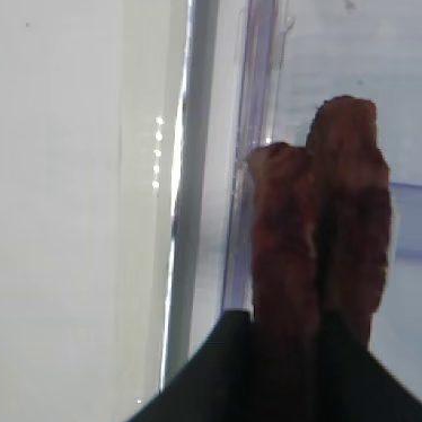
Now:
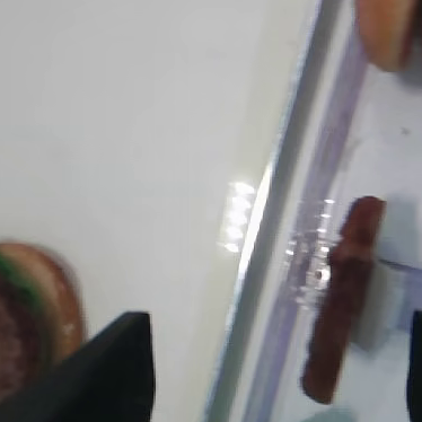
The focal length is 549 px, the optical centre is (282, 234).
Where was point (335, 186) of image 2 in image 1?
[271, 91]
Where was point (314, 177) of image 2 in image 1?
[242, 83]
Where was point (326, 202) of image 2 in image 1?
[264, 115]
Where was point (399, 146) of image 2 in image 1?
[349, 26]
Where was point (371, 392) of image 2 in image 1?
hidden
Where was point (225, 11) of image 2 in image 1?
out of view
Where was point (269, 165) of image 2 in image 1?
[178, 72]
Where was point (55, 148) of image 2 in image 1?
out of view
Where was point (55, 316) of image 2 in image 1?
out of view
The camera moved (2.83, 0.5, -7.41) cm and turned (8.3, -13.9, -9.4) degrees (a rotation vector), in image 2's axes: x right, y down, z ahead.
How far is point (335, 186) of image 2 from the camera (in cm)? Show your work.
Match in image 1: (271, 91)
Lens distortion: small
Without the rotation = (271, 91) rotated by (-8.3, 13.9, 9.4) degrees = (422, 182)
Shift in x = 422 − 335 = 87 px
Pixels from centre = 422 − 282 = 140 px
Depth = (focal length × move right − pixels from centre × move ahead) / shift = (549 × 2.83 − 140 × (-7.41)) / 87 = (1553.67 − (-1037.4)) / 87 = 2591.07 / 87 = 29.8 cm
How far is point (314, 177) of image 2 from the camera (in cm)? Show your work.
Match in image 1: (242, 83)
Lens distortion: small
Without the rotation = (242, 83) rotated by (-8.3, 13.9, 9.4) degrees = (394, 171)
Shift in x = 394 − 314 = 80 px
Pixels from centre = 394 − 282 = 112 px
Depth = (focal length × move right − pixels from centre × move ahead) / shift = (549 × 2.83 − 112 × (-7.41)) / 80 = (1553.67 − (-829.92)) / 80 = 2383.59 / 80 = 29.8 cm
